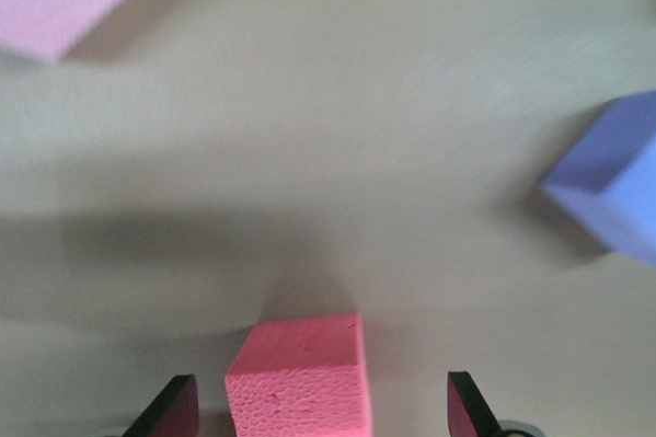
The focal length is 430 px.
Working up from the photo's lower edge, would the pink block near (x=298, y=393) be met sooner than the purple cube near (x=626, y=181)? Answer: yes
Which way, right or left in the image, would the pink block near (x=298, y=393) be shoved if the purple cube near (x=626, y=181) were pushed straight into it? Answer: left
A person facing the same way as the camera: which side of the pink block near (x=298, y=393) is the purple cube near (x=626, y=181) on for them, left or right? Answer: right
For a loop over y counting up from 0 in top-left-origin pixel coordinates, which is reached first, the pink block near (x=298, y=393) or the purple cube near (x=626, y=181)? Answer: the purple cube
